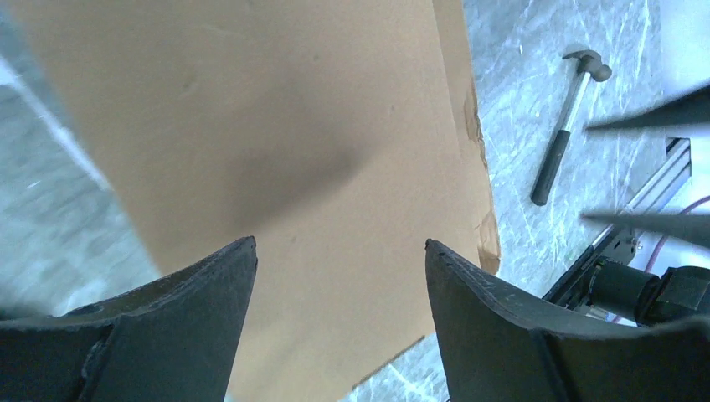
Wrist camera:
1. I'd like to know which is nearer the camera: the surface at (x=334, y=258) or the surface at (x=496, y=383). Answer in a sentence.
Of the two, the surface at (x=334, y=258) and the surface at (x=496, y=383), the one nearest the camera is the surface at (x=496, y=383).
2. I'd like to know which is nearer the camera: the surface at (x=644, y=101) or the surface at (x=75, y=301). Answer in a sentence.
Of the two, the surface at (x=644, y=101) and the surface at (x=75, y=301), the one nearest the camera is the surface at (x=75, y=301).
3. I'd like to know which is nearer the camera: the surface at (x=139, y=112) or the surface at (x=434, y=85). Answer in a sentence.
Of the two, the surface at (x=139, y=112) and the surface at (x=434, y=85), the one nearest the camera is the surface at (x=139, y=112).
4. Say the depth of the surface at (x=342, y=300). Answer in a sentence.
The range from the camera to the surface at (x=342, y=300) is 206 mm.
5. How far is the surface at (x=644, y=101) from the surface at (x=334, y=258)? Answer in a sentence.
From the surface at (x=644, y=101) to the surface at (x=334, y=258) it is 502 mm.
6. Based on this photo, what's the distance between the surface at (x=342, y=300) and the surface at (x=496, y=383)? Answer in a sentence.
The distance from the surface at (x=342, y=300) to the surface at (x=496, y=383) is 136 mm.
